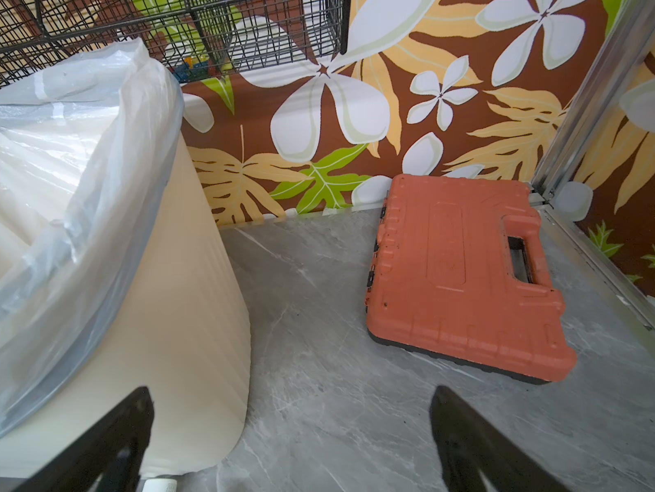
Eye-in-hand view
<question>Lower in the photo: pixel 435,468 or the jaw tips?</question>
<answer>Pixel 435,468.</answer>
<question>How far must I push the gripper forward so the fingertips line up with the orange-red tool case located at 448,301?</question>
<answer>7.4 inches.</answer>
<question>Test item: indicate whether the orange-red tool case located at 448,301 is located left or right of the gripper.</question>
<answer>Right.</answer>
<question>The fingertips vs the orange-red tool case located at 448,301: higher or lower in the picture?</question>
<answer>Lower.</answer>
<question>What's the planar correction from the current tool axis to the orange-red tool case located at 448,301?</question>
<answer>7.0 inches to the right and 4.0 inches down.</answer>
